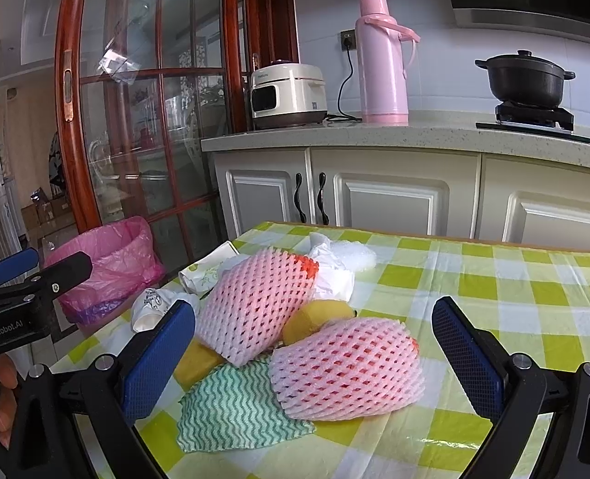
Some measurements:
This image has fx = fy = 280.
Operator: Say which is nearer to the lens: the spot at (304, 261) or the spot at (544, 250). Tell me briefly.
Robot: The spot at (304, 261).
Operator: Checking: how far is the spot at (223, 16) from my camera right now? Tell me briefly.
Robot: Close to 86 cm.
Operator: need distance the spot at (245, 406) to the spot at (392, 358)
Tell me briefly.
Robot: Roughly 12 cm in a straight line.
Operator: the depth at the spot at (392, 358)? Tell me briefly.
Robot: Looks like 19 cm.
